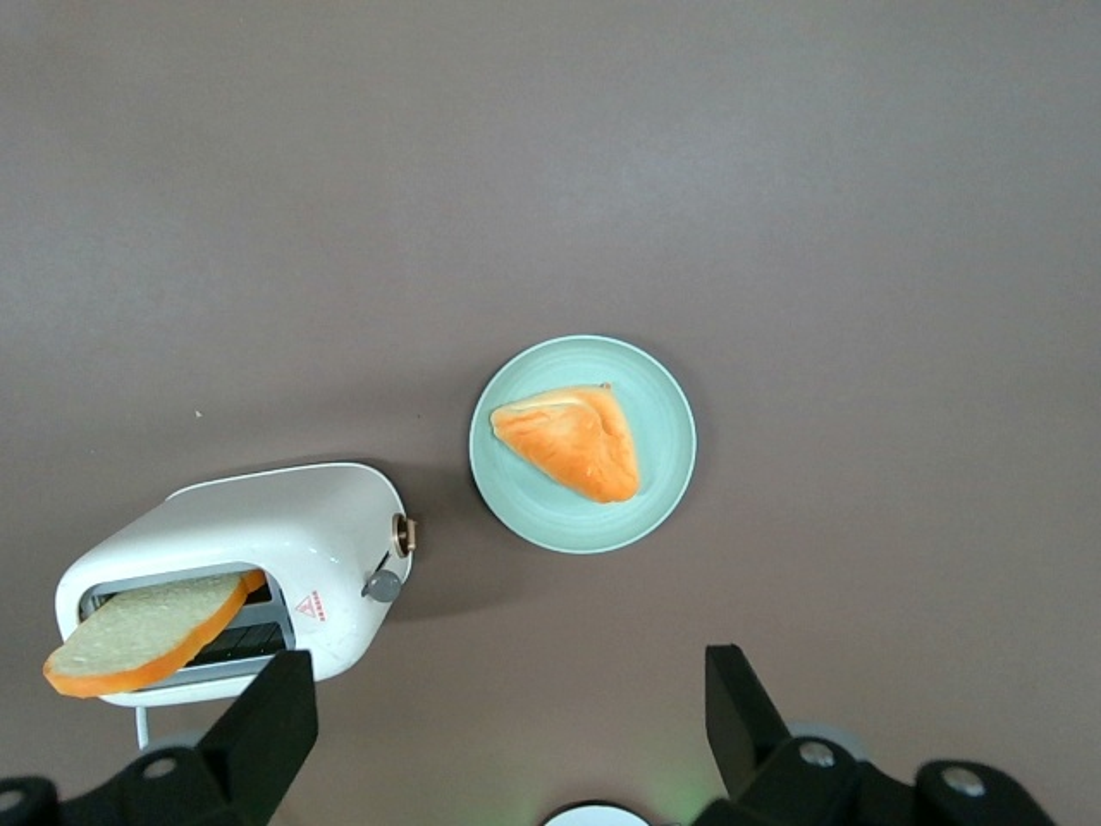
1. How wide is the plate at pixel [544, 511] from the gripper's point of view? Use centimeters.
20.1 centimeters
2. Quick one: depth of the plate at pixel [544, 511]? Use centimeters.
61.6 centimeters
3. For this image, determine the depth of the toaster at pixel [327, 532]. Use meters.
0.478 meters
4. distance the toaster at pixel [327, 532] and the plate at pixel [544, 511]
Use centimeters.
20.7 centimeters
